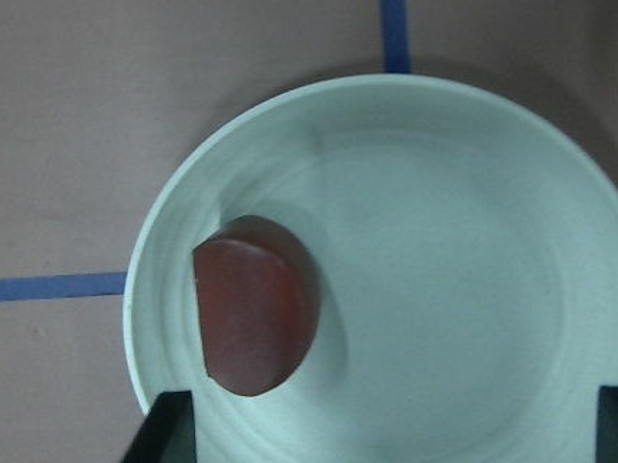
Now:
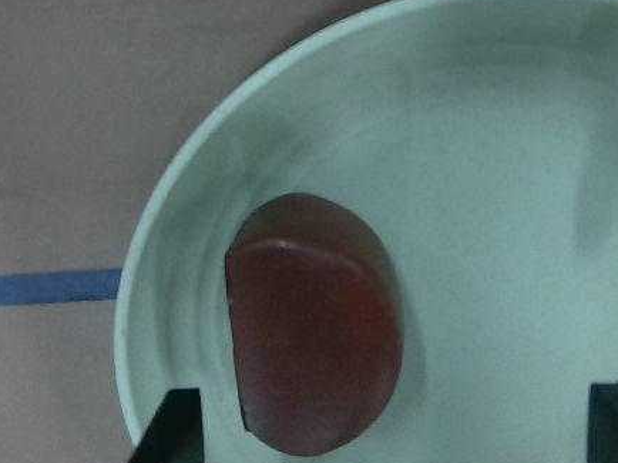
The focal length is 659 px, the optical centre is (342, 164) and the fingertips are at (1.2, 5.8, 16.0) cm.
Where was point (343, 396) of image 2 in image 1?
[270, 349]
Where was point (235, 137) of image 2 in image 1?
[205, 176]
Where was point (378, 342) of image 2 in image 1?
[296, 311]
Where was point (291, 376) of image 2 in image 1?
[235, 335]
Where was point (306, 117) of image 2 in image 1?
[254, 163]
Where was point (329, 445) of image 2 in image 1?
[264, 388]
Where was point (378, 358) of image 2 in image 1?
[295, 324]
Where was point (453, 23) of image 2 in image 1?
[345, 101]
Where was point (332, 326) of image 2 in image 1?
[263, 299]
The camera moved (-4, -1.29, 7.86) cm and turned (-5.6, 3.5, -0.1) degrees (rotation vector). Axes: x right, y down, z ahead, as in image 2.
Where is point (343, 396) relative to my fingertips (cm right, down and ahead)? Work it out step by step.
Same point in image 1: (270, 349)
Lens distortion: small
Without the rotation = (270, 349) rotated by (5.6, -3.5, 0.1) degrees = (231, 282)
Shift in y = 282 - 396 = -114 px
Pixels from centre = 282 - 164 = 118 px
Depth = (focal length · move down - pixels from centre · move ahead) / shift = (659 · (-1.29) - 118 · 7.86) / (-114) = (-850.11 - 927.48) / (-114) = -1777.59 / (-114) = 15.6 cm
Right of the camera = (x - centre x) · depth / focal length = (343 - 342) · 15.6 / 659 = 0.0 cm
Down from the camera = (y - centre y) · depth / focal length = (396 - 164) · 15.6 / 659 = 5.5 cm
Offset = (right, down, depth) - fingertips = (0.0, 5.5, 15.6) - (1.2, 5.8, 16.0) = (-1.2, -0.3, -0.4) cm
Is that point where the fingertips would close? yes
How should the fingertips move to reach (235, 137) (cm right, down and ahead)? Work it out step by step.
Same point in image 1: (205, 176)
Lens distortion: small
Without the rotation = (205, 176) rotated by (5.6, -3.5, 0.1) degrees = (162, 111)
Shift in x = 162 - 235 = -73 px
Pixels from centre = 162 - 342 = -180 px
Depth = (focal length · move right - pixels from centre · move ahead) / shift = (659 · (-4) - (-180) · 7.86) / (-73) = (-2636 - (-1414.8)) / (-73) = -1221.2 / (-73) = 16.7 cm
Right of the camera = (x - centre x) · depth / focal length = (235 - 342) · 16.7 / 659 = -2.7 cm
Down from the camera = (y - centre y) · depth / focal length = (137 - 164) · 16.7 / 659 = -0.7 cm
Offset = (right, down, depth) - fingertips = (-2.7, -0.7, 16.7) - (1.2, 5.8, 16.0) = (-3.9, -6.5, 0.7) cm
Is that point where the fingertips would close? no
